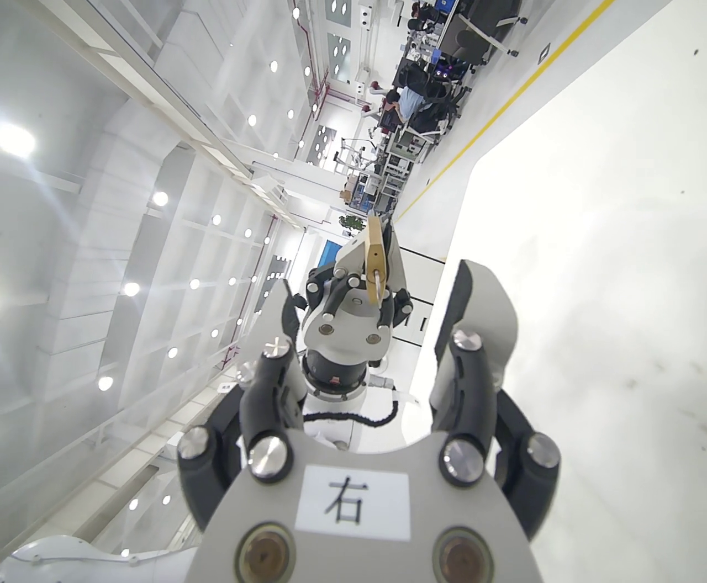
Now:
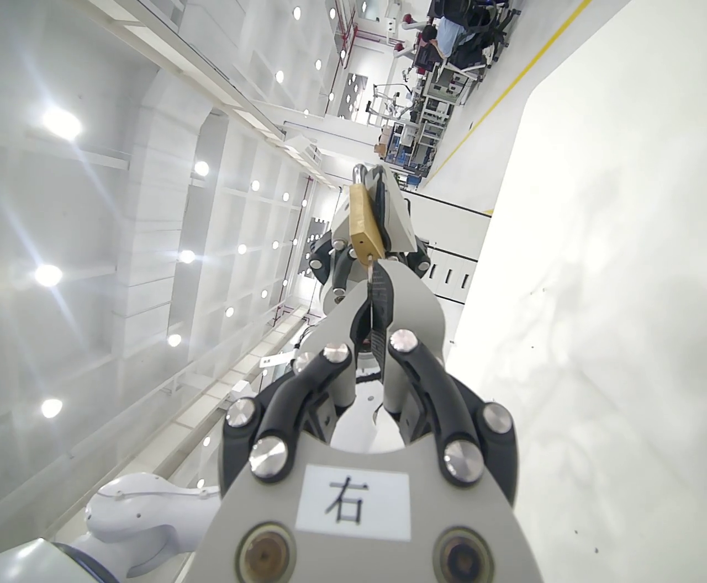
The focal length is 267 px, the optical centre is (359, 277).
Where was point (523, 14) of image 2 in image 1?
[473, 91]
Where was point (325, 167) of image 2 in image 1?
[291, 207]
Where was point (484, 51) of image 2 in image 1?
[439, 121]
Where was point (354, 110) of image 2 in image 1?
[322, 157]
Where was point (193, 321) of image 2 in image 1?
[129, 361]
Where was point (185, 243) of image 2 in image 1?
[131, 274]
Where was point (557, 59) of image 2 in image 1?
[499, 132]
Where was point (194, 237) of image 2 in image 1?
[141, 268]
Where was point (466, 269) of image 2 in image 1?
[424, 312]
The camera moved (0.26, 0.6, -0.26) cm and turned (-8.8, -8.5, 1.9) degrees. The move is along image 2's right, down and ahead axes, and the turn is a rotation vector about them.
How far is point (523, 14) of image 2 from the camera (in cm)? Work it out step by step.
In image 1: (473, 91)
Lens distortion: too large to triangulate
Depth by eye ≈ 279.6 cm
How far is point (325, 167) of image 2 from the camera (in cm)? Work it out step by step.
In image 1: (291, 207)
Lens distortion: small
Without the rotation = (291, 207) rotated by (8.8, 8.5, -1.9) degrees = (327, 165)
Disparity in x = 327 - 325 = 2 px, too small to triangulate
Depth by eye ≈ 676.5 cm
